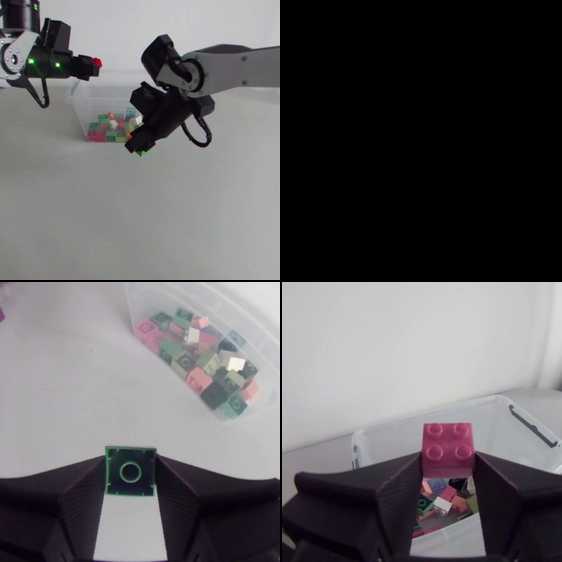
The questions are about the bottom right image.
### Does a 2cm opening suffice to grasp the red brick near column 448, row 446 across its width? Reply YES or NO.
NO

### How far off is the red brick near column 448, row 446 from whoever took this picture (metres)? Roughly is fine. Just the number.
0.10

